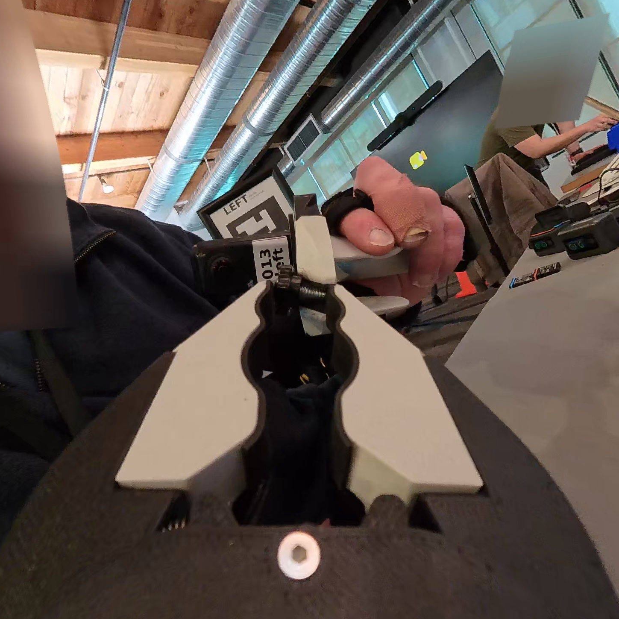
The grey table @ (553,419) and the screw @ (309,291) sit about 25.6 centimeters from each other.
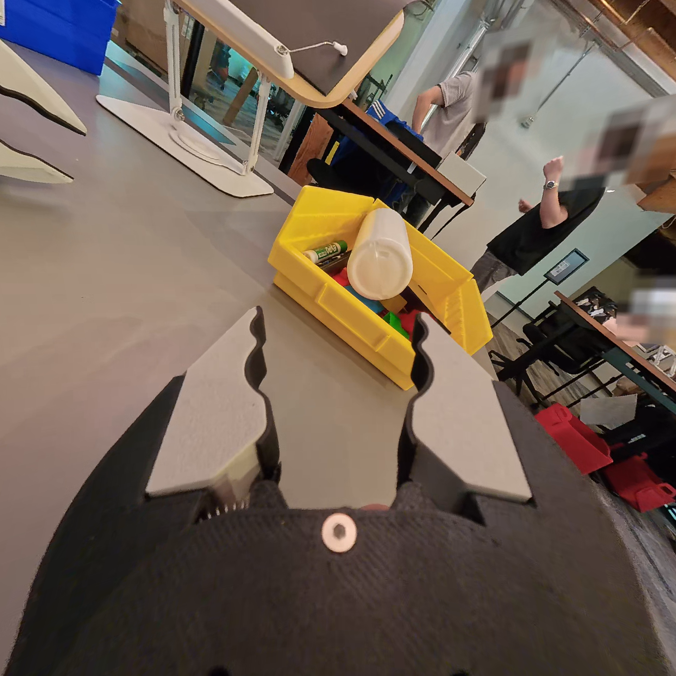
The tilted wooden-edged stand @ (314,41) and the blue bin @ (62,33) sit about 34.9 centimeters from each other.
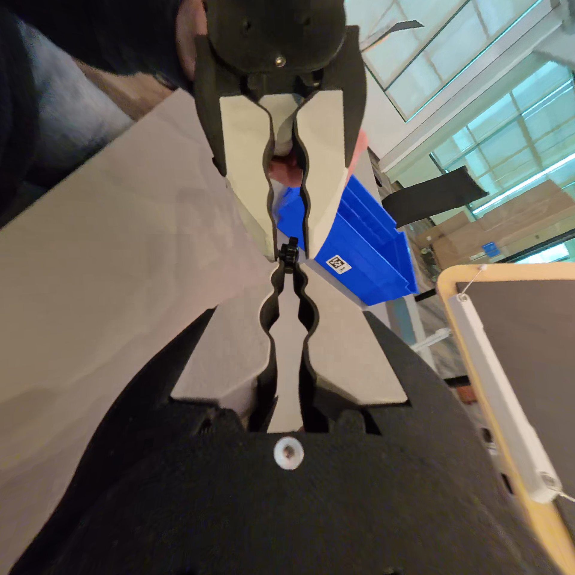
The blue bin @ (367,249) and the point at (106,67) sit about 37.8 centimeters from each other.
